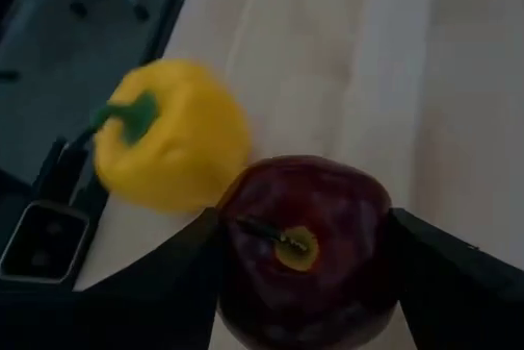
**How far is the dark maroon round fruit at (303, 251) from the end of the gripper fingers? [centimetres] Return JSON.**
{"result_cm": 2.2}

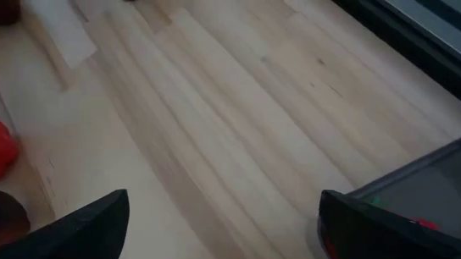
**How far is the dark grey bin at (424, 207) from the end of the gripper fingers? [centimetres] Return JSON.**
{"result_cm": 21.7}

